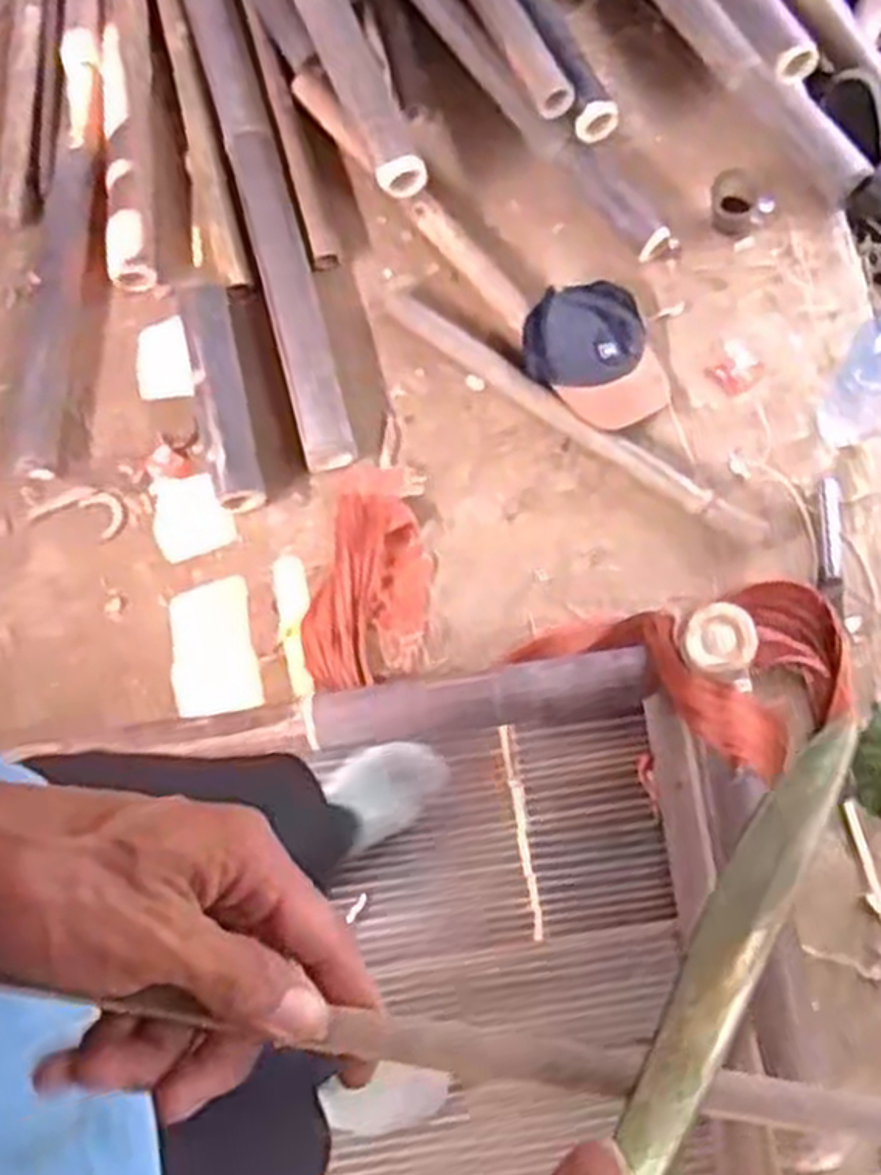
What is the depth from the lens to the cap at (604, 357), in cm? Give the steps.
Edges: (597, 280), (597, 430)
Real span across the view ≈ 22.0 cm
Apparent span = 430 - 280 = 150 px
Focal length ≈ 1170 px
Distance from the camera = focal length * real span / apparent span = 1170 * 22.0 / 150 = 171.6 cm
